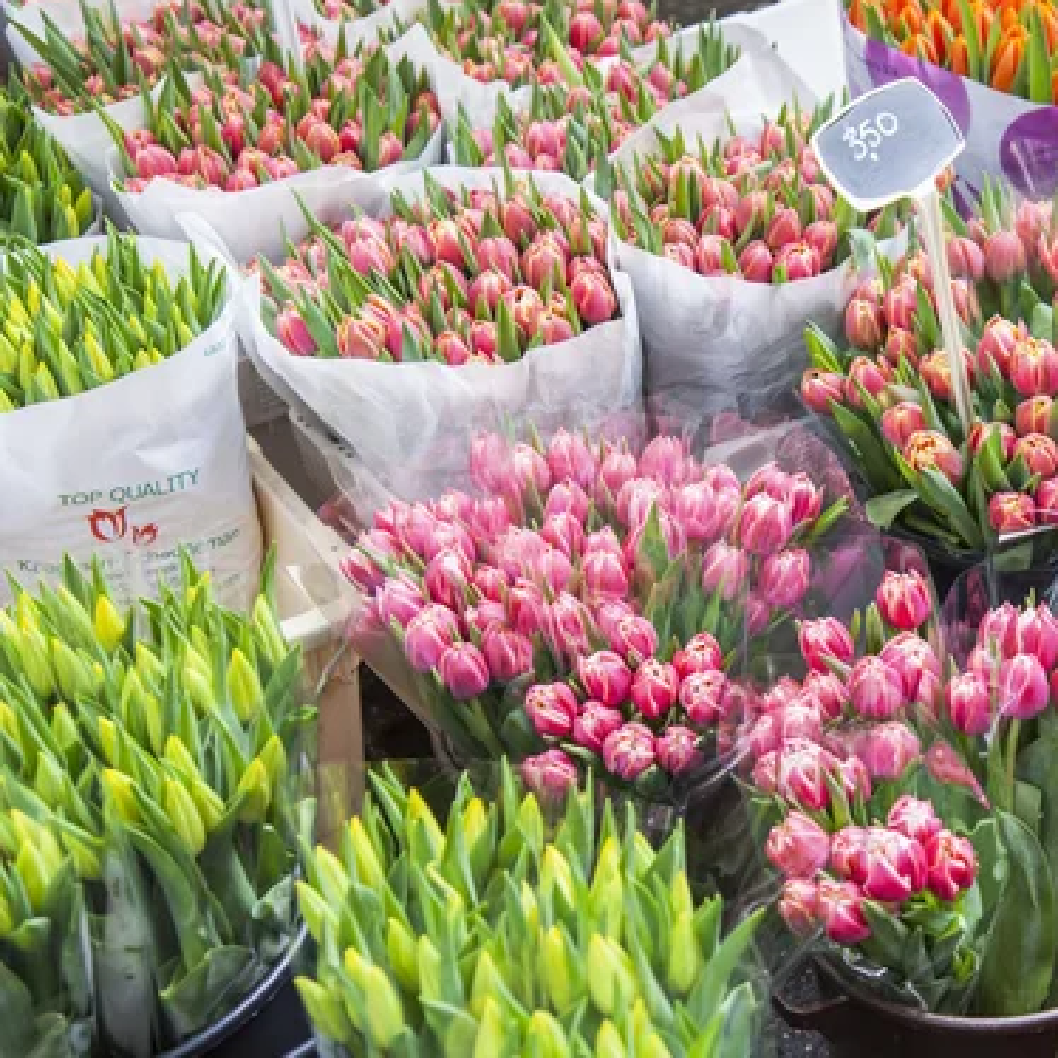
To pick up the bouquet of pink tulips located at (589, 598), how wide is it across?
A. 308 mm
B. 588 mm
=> A
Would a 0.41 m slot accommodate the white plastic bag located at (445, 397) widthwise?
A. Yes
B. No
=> A
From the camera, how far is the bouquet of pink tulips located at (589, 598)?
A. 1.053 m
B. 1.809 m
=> B
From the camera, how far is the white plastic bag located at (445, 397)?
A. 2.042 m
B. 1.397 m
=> A
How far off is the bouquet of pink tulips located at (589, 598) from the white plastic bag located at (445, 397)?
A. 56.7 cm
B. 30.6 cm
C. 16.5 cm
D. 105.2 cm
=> B
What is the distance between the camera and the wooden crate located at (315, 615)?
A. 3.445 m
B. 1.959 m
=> B
